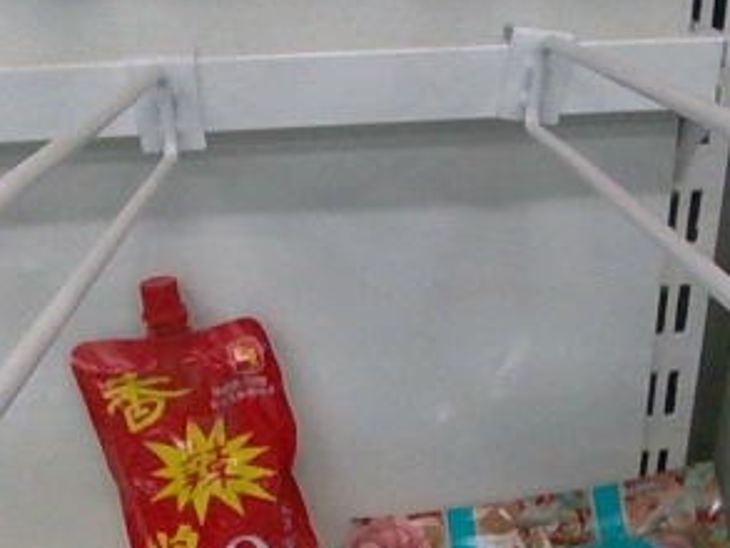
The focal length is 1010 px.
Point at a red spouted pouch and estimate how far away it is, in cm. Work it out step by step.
Pixel: (193, 422)
Endpoints: (112, 475), (292, 417)
Size in the image = sqrt((292 - 112)**2 + (475 - 417)**2) = 189 px
True size ~ 9.1 cm
Depth = focal length * true size / size in the image = 1010 * 9.1 / 189 = 48.6 cm
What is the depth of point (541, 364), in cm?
50.7
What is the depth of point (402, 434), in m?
0.512
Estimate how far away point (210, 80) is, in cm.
38.2
